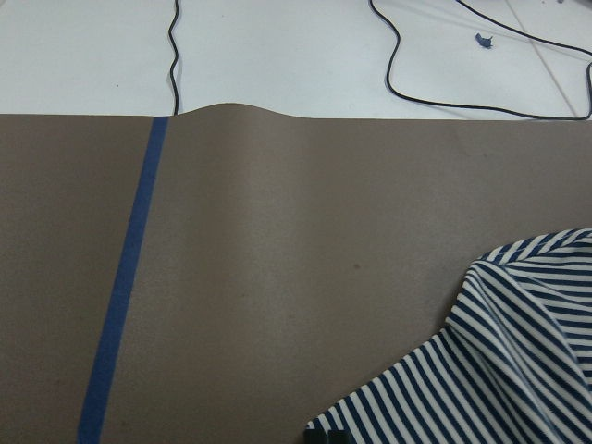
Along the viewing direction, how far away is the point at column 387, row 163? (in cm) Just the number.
27.8
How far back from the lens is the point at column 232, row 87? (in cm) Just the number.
48.2
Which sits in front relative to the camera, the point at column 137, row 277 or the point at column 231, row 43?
point at column 137, row 277
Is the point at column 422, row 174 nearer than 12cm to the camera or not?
no
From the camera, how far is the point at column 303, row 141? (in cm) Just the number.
28.5
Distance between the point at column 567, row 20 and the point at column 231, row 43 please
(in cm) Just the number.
46.7
